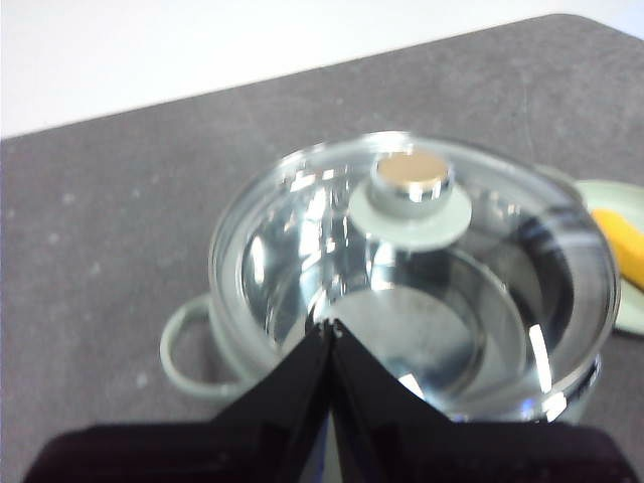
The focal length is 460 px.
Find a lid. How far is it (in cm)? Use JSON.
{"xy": [466, 269], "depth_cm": 38.5}
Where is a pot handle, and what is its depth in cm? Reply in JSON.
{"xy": [219, 392], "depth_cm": 23.7}
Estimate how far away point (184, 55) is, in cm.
71.5
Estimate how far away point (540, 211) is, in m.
0.32
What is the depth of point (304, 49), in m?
0.80
